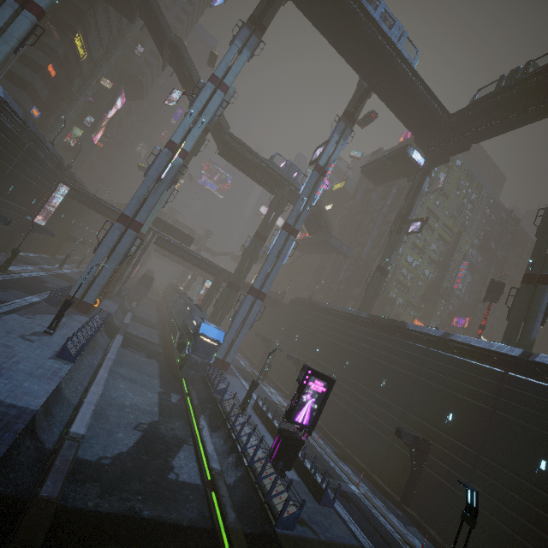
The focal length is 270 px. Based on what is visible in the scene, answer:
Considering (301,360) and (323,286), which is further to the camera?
(323,286)

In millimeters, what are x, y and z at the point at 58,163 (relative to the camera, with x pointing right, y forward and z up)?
(-27827, 35406, 14328)

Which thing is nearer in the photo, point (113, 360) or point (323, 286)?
point (113, 360)

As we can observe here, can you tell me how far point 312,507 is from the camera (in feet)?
46.2

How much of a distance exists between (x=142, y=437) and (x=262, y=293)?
20.3m

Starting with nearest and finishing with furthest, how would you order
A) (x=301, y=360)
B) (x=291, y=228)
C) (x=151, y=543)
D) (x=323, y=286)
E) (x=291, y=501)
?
1. (x=151, y=543)
2. (x=291, y=501)
3. (x=291, y=228)
4. (x=301, y=360)
5. (x=323, y=286)

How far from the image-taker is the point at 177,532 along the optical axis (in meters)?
10.2

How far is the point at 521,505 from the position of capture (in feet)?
52.2

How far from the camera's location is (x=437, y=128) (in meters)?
37.6

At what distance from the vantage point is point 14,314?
18.4 metres

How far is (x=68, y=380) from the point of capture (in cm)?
1489

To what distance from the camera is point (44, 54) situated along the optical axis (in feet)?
126

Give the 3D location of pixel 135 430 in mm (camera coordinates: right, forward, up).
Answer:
(-7472, 14805, -8443)

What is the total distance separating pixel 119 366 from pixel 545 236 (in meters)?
39.5

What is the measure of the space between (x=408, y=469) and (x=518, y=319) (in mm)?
16132

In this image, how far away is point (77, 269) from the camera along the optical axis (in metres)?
49.8

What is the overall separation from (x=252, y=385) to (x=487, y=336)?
7486 centimetres

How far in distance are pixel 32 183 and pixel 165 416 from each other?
31.8 metres

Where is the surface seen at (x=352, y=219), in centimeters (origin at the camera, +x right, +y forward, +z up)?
(1901, 6650, 1320)

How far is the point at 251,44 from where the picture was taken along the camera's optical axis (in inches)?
1232

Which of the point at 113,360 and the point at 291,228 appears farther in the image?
the point at 291,228

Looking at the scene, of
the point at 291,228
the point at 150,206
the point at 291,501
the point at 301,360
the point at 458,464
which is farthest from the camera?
the point at 301,360

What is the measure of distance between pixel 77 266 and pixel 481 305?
91.5 meters
